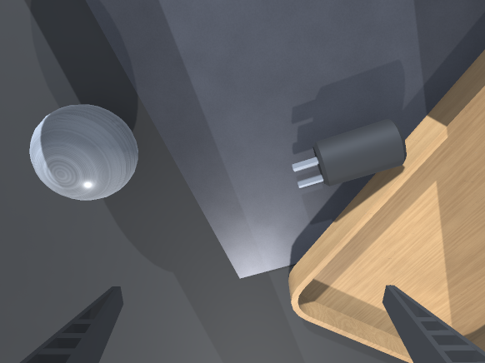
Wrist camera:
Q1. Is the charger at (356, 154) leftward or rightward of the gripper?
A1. Right, no doubt.

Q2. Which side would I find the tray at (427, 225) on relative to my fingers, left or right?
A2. That's right.

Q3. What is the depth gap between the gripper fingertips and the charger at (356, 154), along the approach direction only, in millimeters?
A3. Around 69 mm to go.

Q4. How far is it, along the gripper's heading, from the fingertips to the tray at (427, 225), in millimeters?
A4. Estimated 97 mm.

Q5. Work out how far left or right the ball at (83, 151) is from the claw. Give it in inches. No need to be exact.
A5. That's 3 in to the left.

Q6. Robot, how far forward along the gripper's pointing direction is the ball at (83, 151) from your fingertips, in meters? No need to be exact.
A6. The ball at (83, 151): 0.05 m.

